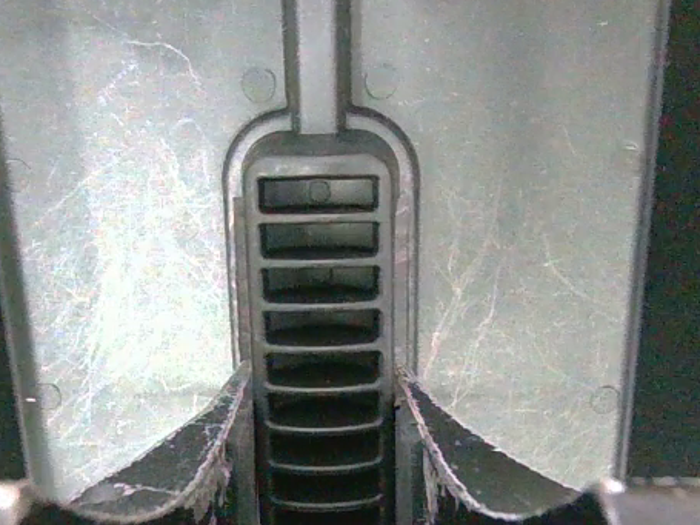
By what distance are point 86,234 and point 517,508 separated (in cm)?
13.3

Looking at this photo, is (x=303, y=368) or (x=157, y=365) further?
(x=157, y=365)

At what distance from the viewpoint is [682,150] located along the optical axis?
15.6 cm

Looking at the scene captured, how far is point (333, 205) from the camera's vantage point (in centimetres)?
11.8

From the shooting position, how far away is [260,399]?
116 millimetres

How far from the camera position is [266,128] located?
0.499 ft

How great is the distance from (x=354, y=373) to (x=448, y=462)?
0.125ft

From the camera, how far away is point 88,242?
15.9cm

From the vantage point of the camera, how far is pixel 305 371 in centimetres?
11.9

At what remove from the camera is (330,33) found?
14.0 centimetres

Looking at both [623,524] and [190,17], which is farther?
[190,17]

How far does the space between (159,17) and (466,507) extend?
0.139 m

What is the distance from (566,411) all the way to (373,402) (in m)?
0.075

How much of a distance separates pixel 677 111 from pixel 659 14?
0.080 feet

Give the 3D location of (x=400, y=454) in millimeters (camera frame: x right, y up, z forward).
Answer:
(9, -34, 103)

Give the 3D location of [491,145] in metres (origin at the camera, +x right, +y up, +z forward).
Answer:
(0.036, 0.030, 0.158)

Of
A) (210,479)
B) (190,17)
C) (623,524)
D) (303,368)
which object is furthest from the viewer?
(190,17)

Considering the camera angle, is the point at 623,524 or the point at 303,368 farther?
the point at 303,368

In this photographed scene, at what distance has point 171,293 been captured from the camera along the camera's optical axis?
0.527ft

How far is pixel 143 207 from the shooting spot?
0.519 feet

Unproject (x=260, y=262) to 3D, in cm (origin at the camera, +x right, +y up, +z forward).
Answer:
(-1.7, 0.0, 11.4)

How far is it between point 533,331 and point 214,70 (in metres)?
0.108

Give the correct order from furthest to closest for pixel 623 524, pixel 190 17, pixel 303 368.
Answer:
pixel 190 17, pixel 303 368, pixel 623 524
